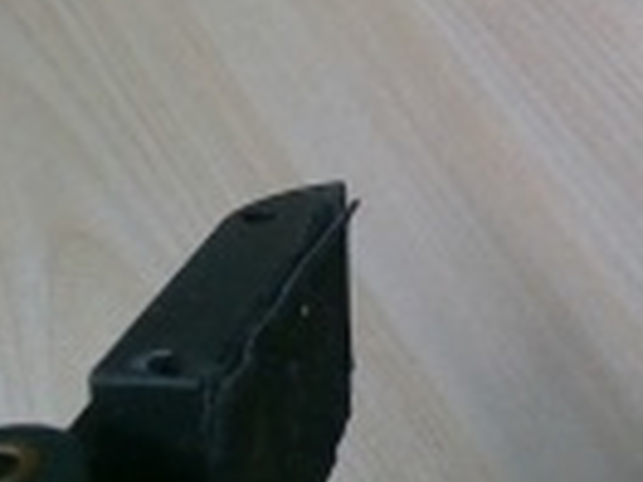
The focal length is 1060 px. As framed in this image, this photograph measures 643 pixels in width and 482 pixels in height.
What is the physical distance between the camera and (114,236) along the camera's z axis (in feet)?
0.592

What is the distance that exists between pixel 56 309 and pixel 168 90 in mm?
42

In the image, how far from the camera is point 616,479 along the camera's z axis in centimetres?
13.6

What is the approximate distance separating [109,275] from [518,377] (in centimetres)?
6.8

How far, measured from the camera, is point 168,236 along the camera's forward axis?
177 millimetres

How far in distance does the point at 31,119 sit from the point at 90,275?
36 millimetres

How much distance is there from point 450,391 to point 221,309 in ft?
0.255

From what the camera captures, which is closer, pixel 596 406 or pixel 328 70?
pixel 596 406

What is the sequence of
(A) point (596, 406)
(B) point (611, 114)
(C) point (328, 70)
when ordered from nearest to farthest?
(A) point (596, 406)
(B) point (611, 114)
(C) point (328, 70)

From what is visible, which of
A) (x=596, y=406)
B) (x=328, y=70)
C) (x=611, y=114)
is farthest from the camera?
(x=328, y=70)

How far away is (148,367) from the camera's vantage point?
0.071m

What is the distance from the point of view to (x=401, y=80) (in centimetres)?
17.7

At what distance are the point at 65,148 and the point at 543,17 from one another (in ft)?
0.277

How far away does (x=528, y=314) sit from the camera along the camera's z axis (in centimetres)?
15.0

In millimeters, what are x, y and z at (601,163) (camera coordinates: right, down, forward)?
(43, -12, 158)

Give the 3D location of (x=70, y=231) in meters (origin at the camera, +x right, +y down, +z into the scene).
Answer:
(-0.039, -0.002, 0.184)

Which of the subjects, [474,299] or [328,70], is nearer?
[474,299]

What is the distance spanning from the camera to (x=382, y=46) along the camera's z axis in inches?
7.17

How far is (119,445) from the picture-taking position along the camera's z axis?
70 mm

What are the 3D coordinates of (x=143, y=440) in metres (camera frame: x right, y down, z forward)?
(-0.010, 0.012, 0.070)

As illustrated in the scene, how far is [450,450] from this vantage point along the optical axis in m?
0.145
